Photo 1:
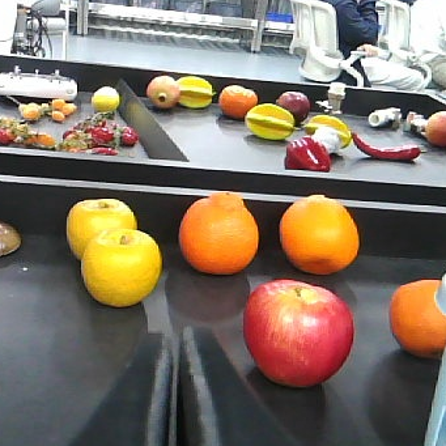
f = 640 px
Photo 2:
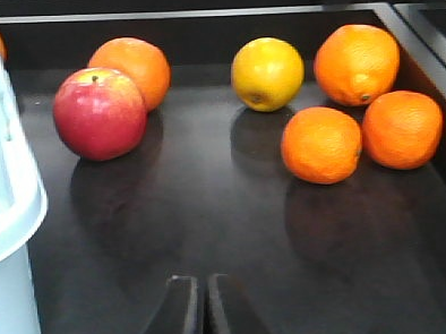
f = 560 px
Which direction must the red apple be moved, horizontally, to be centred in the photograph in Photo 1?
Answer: Left.
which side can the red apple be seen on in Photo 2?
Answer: Left.
